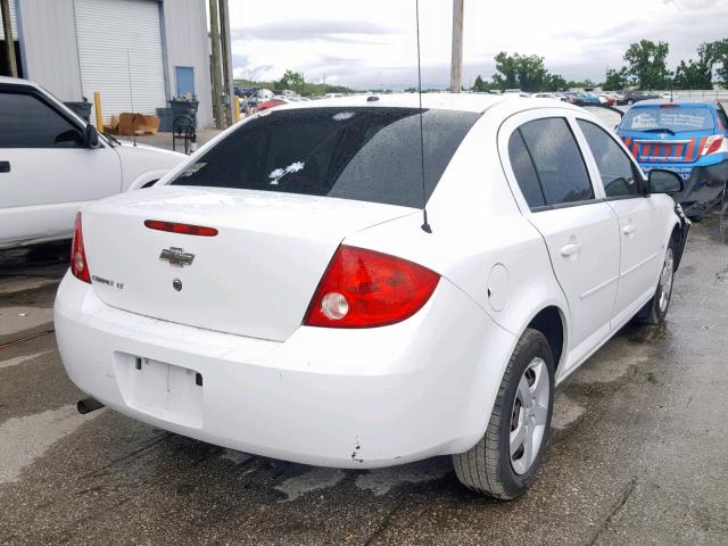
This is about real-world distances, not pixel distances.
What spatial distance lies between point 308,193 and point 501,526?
1454 millimetres

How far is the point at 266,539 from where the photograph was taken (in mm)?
2607

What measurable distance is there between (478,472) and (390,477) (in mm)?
490

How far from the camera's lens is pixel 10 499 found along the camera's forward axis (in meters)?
2.87

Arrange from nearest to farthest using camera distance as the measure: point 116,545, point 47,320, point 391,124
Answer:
1. point 116,545
2. point 391,124
3. point 47,320

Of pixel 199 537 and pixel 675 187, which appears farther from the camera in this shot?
pixel 675 187

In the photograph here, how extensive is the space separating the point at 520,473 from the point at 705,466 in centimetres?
94

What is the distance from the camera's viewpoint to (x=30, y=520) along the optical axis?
107 inches

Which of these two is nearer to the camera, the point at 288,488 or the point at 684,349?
the point at 288,488

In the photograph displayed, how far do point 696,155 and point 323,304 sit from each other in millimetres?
8600

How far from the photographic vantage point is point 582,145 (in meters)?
3.73

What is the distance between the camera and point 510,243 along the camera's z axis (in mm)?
2686

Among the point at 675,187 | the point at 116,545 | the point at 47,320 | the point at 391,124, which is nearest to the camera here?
the point at 116,545

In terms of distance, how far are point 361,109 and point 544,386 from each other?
1.48 m

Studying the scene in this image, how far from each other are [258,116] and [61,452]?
186cm

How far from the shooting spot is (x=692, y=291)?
6.36 metres

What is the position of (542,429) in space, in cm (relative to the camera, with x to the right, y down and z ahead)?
(75, 66, 305)

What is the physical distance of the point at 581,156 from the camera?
368 cm

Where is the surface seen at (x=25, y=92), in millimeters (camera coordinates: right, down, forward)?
(-2927, -1559, 6242)

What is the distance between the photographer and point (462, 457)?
8.83 feet

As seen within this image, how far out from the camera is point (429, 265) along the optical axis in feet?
7.66

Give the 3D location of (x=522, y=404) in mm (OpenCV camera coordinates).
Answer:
(632, 523, 2875)

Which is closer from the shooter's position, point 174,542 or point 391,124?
point 174,542
